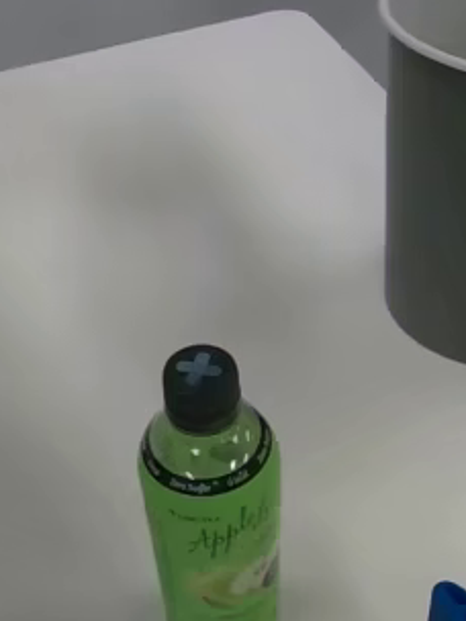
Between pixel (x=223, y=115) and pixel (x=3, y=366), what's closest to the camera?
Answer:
pixel (x=3, y=366)
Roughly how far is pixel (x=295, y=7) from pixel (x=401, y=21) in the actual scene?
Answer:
155.7 centimeters
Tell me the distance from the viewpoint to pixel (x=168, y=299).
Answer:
66.7 centimeters
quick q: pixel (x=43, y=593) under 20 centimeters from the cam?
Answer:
no
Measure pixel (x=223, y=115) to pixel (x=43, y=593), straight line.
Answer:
57.6 centimeters
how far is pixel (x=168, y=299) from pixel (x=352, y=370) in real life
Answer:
16.4 centimeters
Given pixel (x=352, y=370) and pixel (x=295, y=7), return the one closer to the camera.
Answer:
pixel (x=352, y=370)
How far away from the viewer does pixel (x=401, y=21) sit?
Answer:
55.1 centimeters
